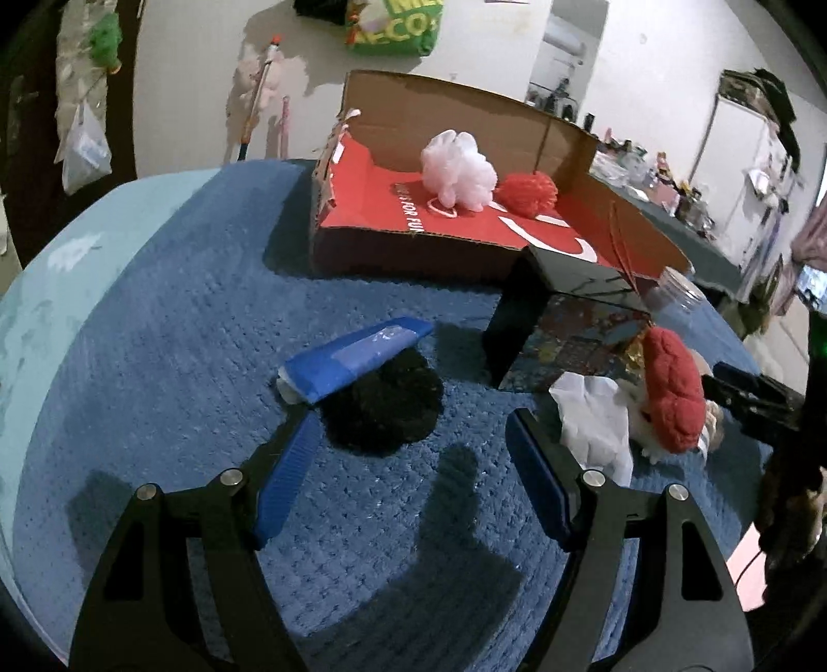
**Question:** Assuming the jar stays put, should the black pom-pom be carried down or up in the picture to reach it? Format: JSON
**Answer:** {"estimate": "up"}

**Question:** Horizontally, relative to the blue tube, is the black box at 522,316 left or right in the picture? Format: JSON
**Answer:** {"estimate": "right"}

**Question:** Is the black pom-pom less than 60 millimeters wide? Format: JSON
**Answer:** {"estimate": true}

